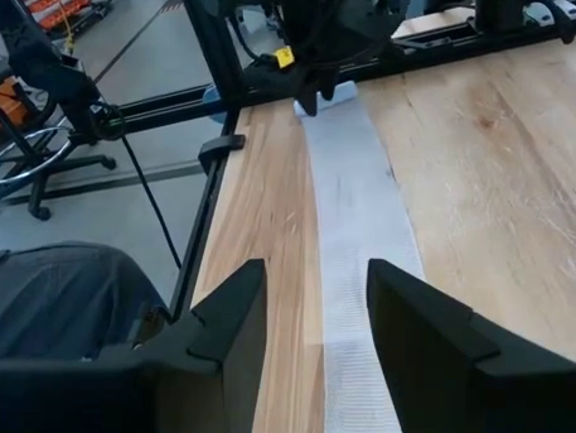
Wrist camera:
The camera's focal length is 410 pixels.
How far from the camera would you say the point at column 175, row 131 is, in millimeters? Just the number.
2086
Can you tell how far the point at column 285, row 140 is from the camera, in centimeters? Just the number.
48.6
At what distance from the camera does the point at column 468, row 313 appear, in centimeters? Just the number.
7.3
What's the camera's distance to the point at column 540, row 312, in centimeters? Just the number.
26.0
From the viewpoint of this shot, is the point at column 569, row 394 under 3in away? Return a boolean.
True
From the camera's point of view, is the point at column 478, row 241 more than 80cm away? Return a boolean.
False
